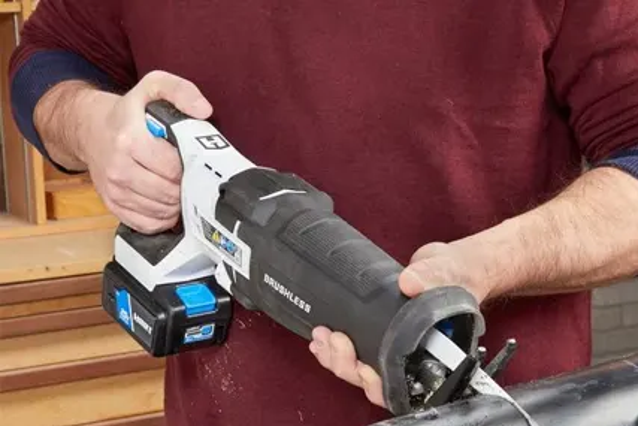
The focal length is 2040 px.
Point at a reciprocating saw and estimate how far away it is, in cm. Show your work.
Position in the image: (284, 275)
Endpoints: (123, 224), (505, 395)
Apparent size = √((505 − 123)² + (395 − 224)²) = 419 px
True size ≈ 32.5 cm
Distance from the camera = focal length × true size ÷ apparent size = 2040 × 32.5 ÷ 419 = 158.2 cm
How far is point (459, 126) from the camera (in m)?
1.686
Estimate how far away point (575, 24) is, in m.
1.650
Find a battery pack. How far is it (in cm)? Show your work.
Position in the image: (168, 311)
Endpoints: (102, 296), (227, 325)
Apparent size = √((227 − 102)² + (325 − 296)²) = 128 px
True size ≈ 11.0 cm
Distance from the camera = focal length × true size ÷ apparent size = 2040 × 11.0 ÷ 128 = 175.3 cm
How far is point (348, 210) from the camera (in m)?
1.704
